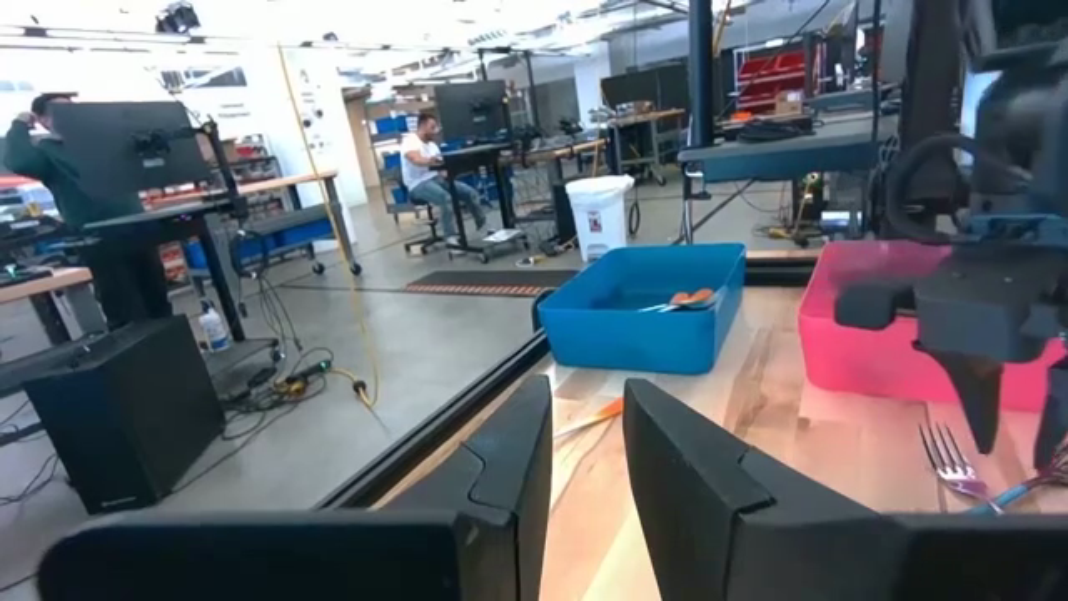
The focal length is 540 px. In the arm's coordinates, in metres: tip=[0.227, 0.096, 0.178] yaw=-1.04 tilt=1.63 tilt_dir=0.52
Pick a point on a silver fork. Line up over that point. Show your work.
Silver fork: pixel (952, 466)
Where the gripper would land: below the picture
Gap right in the picture ≈ 0.232 m
Gap up in the picture ≈ 0.206 m
Picture right, in the arm's axes = (cos(yaw), sin(yaw)) = (cos(-1.04), sin(-1.04)) = (0.506, -0.862)
Picture up, in the arm's axes = (-sin(yaw), cos(yaw)) = (0.862, 0.506)
Move = gap right × picture right + gap up × picture up = 0.232 × (0.506, -0.862) + 0.206 × (0.862, 0.506) = (0.295, -0.096) m
New position = tip + move = (0.227, 0.096) + (0.295, -0.096) = (0.522, 0.000) m
Length of the move = √(0.295² + (-0.096)²) = 0.310 m
Lined up to begin with (within 0.02 m)? 0.310 ≥ 0.02, so no
